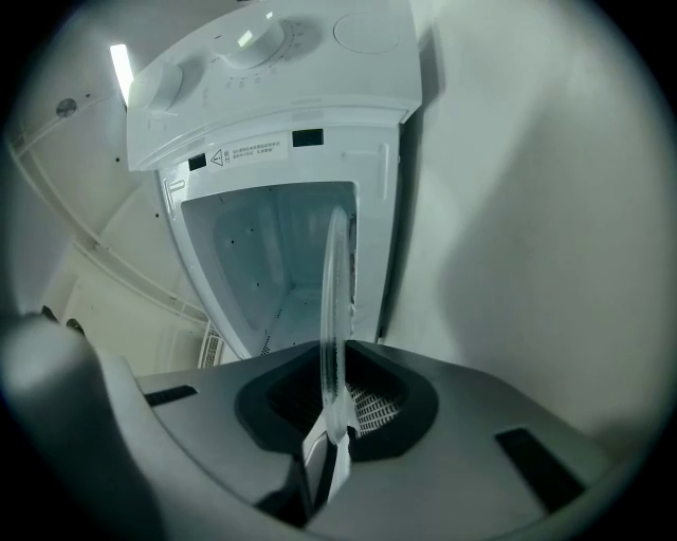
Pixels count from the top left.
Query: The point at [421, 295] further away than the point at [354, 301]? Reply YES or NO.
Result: NO
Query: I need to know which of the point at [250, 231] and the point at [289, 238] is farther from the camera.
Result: the point at [289, 238]
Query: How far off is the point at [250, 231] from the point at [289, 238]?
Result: 11.9 centimetres
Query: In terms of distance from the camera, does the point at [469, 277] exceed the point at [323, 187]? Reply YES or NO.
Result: NO
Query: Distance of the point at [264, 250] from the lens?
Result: 33.8 centimetres
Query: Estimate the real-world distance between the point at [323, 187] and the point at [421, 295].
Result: 30.3 centimetres
